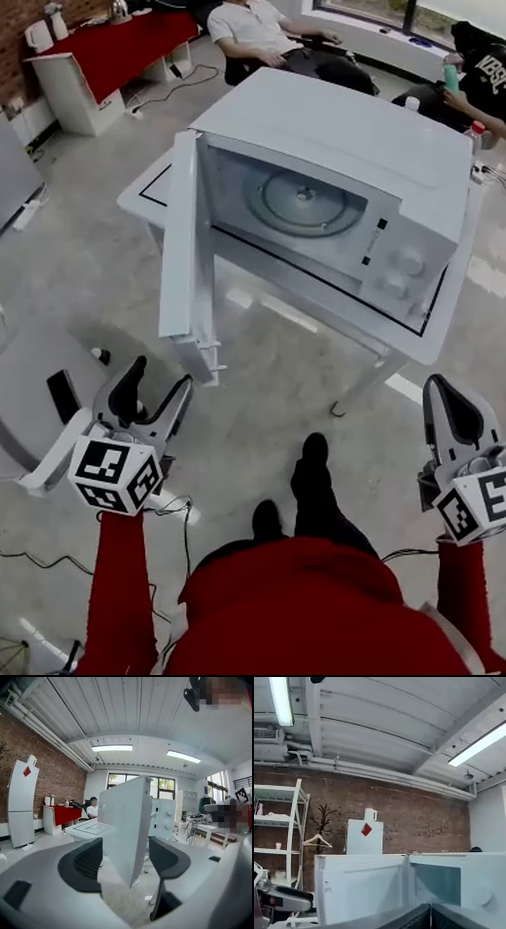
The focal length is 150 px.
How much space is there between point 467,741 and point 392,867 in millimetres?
2505

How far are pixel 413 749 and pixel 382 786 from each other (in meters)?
0.964

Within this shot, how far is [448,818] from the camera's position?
3270mm

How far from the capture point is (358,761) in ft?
10.382

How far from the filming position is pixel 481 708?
1.392 m

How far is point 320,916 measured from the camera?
27.9 cm

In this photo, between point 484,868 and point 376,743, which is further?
point 376,743

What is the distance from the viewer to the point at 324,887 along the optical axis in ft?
0.978

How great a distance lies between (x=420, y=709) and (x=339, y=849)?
97.62 inches

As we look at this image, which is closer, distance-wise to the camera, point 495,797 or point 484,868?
point 484,868

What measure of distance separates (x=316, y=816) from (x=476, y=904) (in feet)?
9.172

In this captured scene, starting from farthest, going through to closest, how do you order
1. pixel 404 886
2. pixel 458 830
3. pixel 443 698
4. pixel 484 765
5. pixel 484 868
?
pixel 458 830 → pixel 484 765 → pixel 443 698 → pixel 404 886 → pixel 484 868

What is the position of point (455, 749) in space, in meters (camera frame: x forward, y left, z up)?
(2.383, -1.258, 1.012)

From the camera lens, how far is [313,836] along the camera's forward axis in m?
2.557

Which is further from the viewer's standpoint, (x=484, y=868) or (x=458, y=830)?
(x=458, y=830)

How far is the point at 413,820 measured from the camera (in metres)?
3.055

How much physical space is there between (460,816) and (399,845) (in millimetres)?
1843

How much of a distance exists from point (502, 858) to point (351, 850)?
204.2 centimetres

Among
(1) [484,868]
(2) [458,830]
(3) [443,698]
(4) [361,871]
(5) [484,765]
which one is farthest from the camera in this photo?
(2) [458,830]

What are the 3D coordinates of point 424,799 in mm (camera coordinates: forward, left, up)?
(3268, -996, 108)

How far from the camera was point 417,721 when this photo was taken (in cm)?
203.2

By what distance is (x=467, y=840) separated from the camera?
3.186 meters

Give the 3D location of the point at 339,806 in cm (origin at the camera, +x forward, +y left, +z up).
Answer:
(281.1, 72.5, -6.1)
